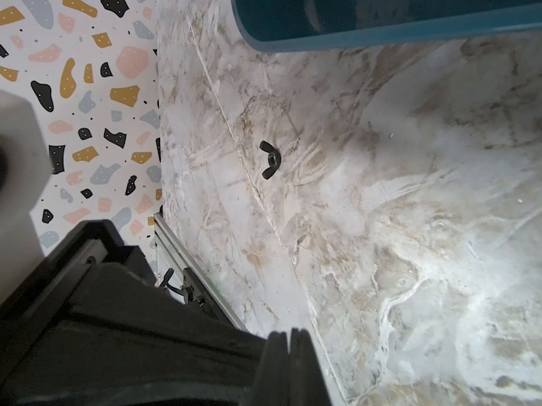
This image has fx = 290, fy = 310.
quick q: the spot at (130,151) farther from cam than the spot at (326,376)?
yep
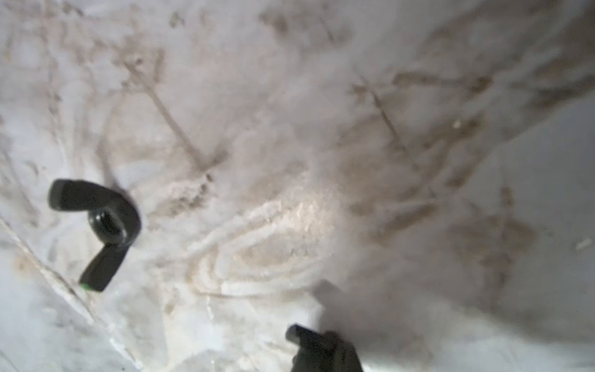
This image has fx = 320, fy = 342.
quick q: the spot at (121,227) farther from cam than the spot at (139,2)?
yep
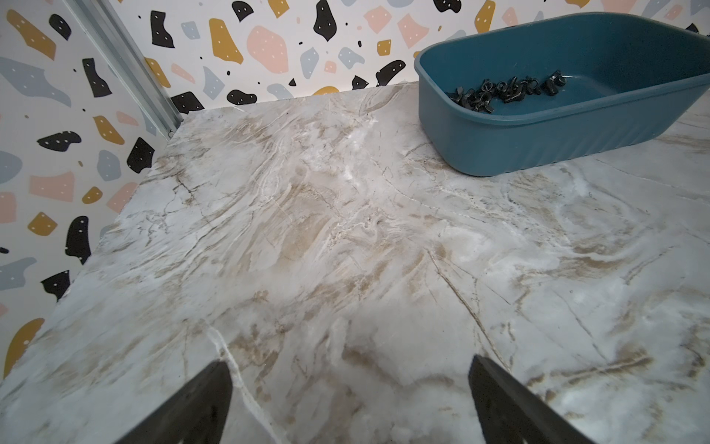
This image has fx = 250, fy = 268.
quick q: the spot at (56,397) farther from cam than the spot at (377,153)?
nope
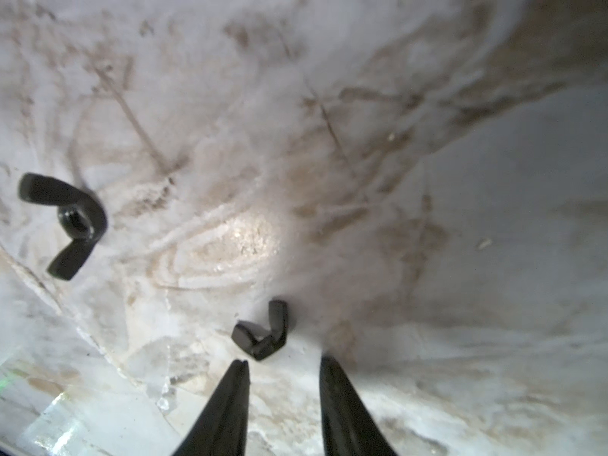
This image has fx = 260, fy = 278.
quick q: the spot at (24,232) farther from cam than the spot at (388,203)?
yep
